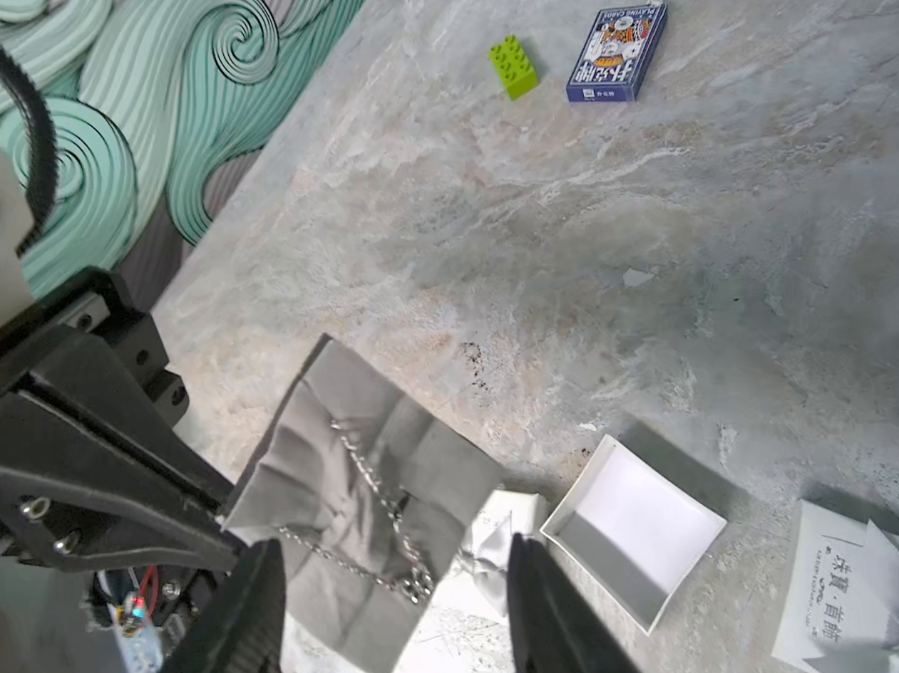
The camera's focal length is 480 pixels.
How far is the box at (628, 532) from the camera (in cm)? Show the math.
True size ≈ 7.4 cm
Opposite edges: (595, 578), (667, 480)
Size in pixels = √((667 − 595)² + (578 − 480)²) = 122 px
Depth = focal length × true size / size in pixels = 480 × 7.4 / 122 = 29.1 cm
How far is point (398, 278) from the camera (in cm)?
48.6
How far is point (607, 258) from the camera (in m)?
0.387
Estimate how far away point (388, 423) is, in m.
0.137
